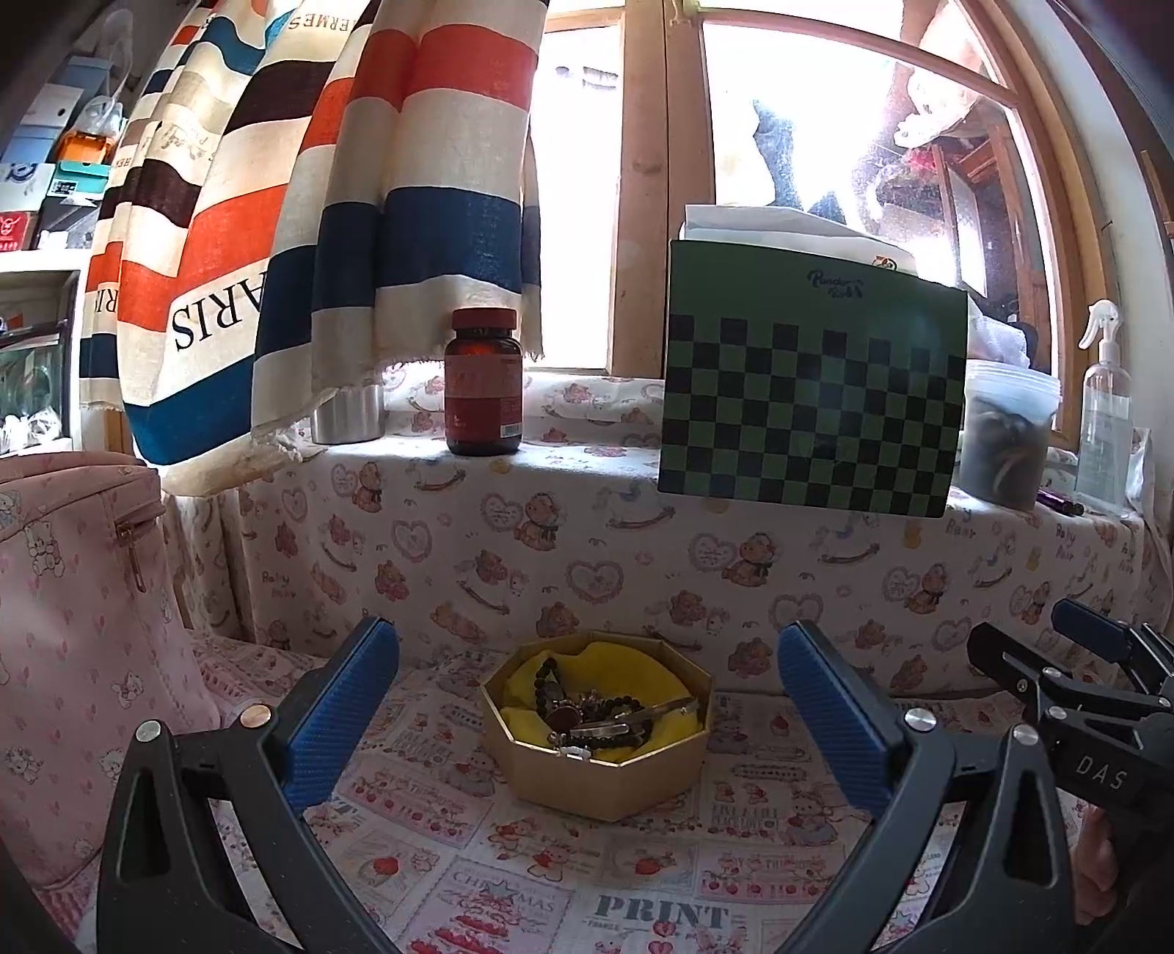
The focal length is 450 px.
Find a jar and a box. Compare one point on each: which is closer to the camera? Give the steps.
Jar: pixel (483, 359), depth: about 28.6 cm
Box: pixel (593, 789), depth: about 16.9 cm
Comparison: 16.9 < 28.6
Answer: box
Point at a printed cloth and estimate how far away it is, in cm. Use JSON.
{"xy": [556, 538], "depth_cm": 27.8}
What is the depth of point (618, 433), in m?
0.359
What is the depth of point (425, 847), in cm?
14.5
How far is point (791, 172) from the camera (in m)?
0.621
